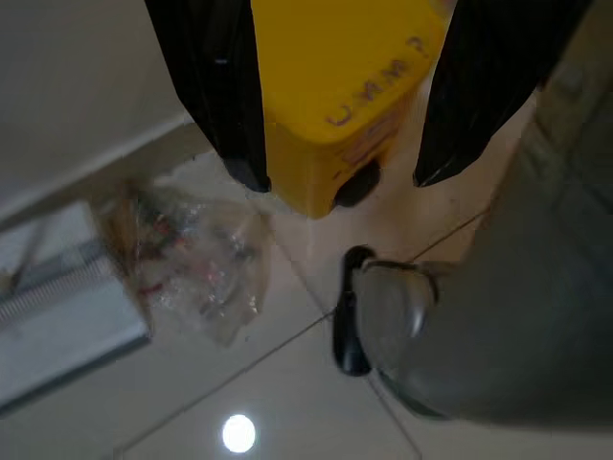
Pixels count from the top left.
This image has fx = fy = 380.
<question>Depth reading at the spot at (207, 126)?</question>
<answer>roughly 3.2 in</answer>
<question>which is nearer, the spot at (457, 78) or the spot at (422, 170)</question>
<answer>the spot at (457, 78)</answer>
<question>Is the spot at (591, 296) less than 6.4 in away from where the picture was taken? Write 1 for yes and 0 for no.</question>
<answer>1</answer>
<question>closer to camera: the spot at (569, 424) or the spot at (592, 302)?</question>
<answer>the spot at (592, 302)</answer>
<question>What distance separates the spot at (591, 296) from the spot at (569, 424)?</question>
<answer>roughly 1.8 in</answer>
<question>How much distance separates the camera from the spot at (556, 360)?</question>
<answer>roughly 3.4 in</answer>
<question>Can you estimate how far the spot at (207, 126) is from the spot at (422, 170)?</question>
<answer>roughly 2.4 in</answer>
